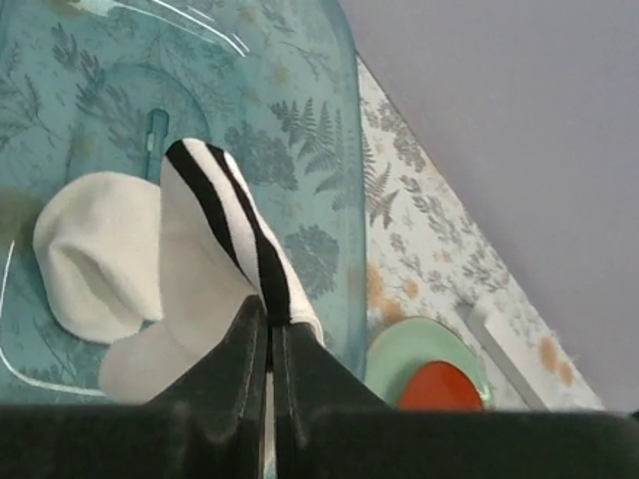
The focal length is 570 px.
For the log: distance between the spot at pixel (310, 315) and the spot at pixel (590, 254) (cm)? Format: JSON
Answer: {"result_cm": 56.4}
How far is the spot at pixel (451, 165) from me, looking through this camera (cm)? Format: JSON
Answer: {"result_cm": 62.2}
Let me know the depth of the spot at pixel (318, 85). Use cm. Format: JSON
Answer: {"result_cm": 51.7}
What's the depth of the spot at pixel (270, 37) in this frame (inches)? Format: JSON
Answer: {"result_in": 19.3}
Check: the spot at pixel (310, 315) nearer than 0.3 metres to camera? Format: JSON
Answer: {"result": true}
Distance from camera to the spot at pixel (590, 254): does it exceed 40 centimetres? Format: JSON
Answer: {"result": true}
